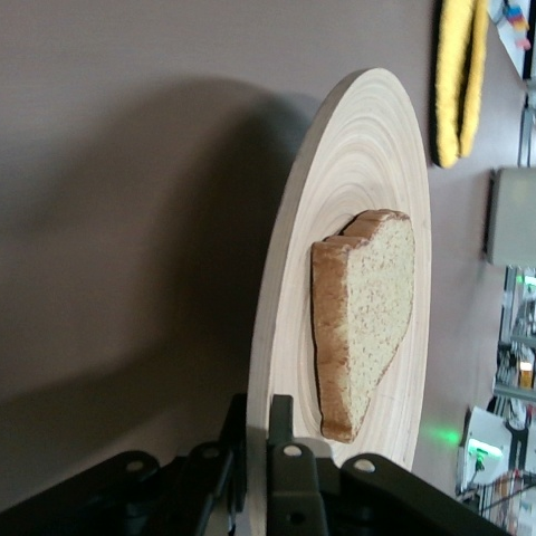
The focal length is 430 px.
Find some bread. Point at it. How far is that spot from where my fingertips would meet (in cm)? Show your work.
Where the fingertips would meet: at (261, 436), depth ≈ 16.4 cm
Bread: at (369, 307), depth ≈ 21.6 cm
Forward = object depth − fingertip depth = 21.6 − 16.4 = 5.2 cm
Right of the fingertips ≈ 5.1 cm
Down from the fingertips ≈ -4.5 cm
Distance = √(forward² + right² + down²) = √(5.2² + 5.1² + (-4.5)²) = 8.6 cm
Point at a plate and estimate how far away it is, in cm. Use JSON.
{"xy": [357, 168], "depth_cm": 22.5}
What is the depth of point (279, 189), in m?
0.270
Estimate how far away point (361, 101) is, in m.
0.206
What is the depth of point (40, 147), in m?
0.144
